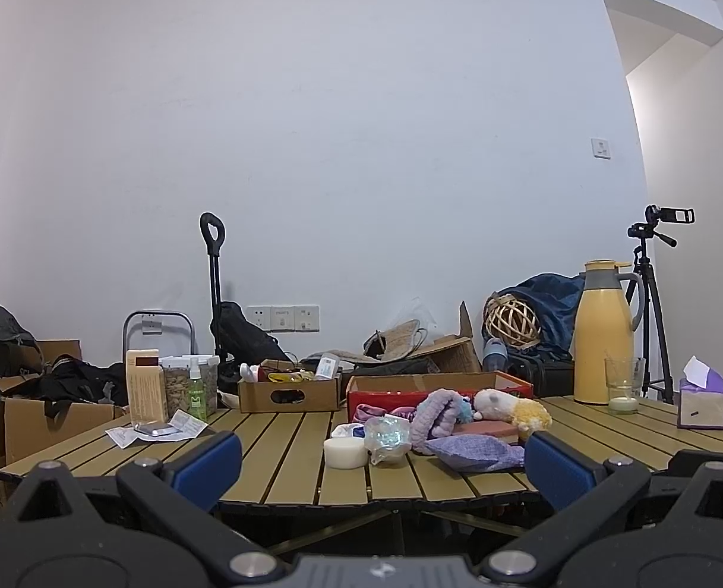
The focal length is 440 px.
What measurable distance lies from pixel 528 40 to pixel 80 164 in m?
1.968

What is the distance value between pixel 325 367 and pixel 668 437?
68.5 centimetres

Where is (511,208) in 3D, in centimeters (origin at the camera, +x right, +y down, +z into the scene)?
(55.4, -32.5, 156.7)

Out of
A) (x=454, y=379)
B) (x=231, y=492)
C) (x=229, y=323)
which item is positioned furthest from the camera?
(x=229, y=323)

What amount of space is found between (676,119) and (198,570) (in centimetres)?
340.7

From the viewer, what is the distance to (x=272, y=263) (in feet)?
5.046

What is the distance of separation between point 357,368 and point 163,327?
830 mm

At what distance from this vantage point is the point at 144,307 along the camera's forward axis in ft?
4.959

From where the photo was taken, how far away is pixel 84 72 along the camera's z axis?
1.549m

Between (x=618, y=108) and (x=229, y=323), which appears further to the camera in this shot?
(x=618, y=108)

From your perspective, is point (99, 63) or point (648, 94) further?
point (648, 94)

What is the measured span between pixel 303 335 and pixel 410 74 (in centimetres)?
108.4

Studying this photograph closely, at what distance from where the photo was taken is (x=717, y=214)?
2027 millimetres

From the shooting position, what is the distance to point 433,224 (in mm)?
1557

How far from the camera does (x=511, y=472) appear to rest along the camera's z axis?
49.2 cm

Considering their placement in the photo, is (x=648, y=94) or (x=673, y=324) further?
(x=648, y=94)

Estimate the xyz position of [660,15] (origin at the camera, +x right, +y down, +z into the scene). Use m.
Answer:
(1.727, -1.715, 1.796)

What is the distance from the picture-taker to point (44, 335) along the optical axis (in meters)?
1.481

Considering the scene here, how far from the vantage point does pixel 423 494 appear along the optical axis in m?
0.443

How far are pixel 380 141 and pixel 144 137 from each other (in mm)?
936

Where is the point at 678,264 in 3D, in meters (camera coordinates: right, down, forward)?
(2.084, -0.234, 2.391)

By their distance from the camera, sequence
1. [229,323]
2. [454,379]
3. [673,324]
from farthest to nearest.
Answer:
[673,324] → [229,323] → [454,379]

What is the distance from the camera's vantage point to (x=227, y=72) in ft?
5.167
